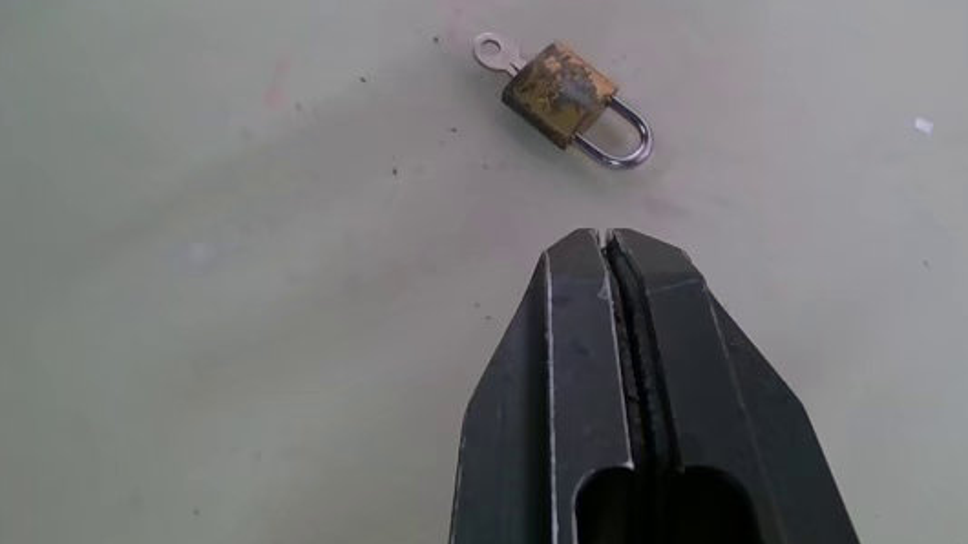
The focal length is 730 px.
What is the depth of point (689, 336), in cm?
6.9
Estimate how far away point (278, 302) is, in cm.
16.4
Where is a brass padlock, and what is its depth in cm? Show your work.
Position in the image: (559, 94)
Edge pixels: (483, 35), (645, 160)
Size in pixels = √((645 − 483)² + (160 − 35)²) = 205 px
Physical size ≈ 5.8 cm
Depth = focal length × physical size / size in pixels = 730 × 5.8 / 205 = 20.7 cm
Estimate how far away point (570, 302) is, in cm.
7.4
